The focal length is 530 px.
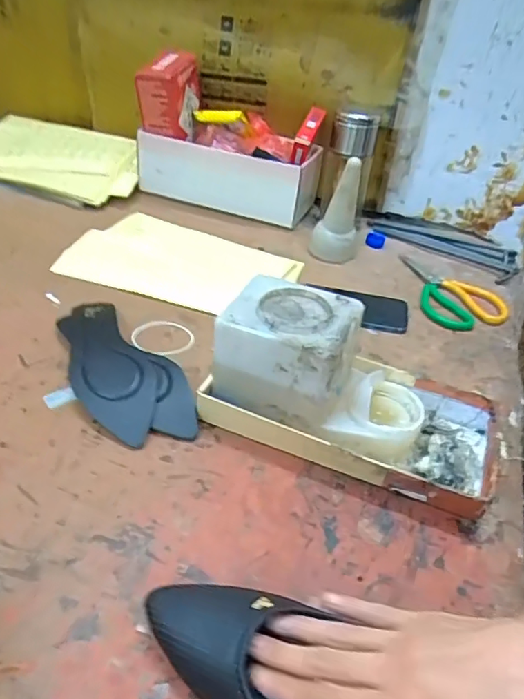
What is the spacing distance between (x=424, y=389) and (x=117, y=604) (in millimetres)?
364

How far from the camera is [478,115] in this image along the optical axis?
2.742 feet

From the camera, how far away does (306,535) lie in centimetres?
42.9

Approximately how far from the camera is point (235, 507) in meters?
0.447

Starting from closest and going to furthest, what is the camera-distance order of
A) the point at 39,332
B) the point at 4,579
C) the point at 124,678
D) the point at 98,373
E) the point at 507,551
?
the point at 124,678, the point at 4,579, the point at 507,551, the point at 98,373, the point at 39,332

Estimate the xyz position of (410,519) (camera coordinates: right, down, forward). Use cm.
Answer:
(12.9, 15.0, 45.1)

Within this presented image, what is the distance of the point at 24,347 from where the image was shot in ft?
1.965

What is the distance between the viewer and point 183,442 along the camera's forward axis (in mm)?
497

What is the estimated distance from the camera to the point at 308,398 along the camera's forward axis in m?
0.468

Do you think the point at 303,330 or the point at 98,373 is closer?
the point at 303,330

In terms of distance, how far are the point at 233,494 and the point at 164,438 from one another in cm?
9.1

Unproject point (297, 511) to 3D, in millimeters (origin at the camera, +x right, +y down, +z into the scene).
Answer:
(30, 142, 447)

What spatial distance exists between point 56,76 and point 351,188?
2.022ft

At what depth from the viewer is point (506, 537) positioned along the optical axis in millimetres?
446

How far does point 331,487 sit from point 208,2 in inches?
29.56

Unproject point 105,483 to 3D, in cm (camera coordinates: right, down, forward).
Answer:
(-14.0, 12.1, 45.4)

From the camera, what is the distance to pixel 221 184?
869 mm

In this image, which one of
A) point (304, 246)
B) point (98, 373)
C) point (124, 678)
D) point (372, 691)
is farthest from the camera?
point (304, 246)

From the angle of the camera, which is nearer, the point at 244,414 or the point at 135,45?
the point at 244,414

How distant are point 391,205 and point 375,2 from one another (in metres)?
0.286

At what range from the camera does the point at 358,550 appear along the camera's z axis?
421 mm

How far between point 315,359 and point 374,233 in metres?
0.504

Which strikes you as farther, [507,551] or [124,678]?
[507,551]
